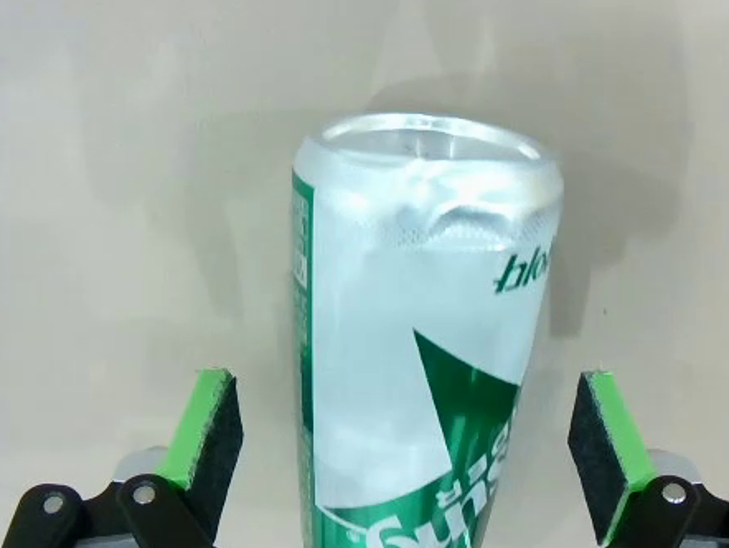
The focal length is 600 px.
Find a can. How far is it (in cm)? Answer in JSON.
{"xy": [426, 215], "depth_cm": 9.7}
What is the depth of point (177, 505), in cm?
8.6
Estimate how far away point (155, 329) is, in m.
0.17
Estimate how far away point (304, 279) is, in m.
0.11
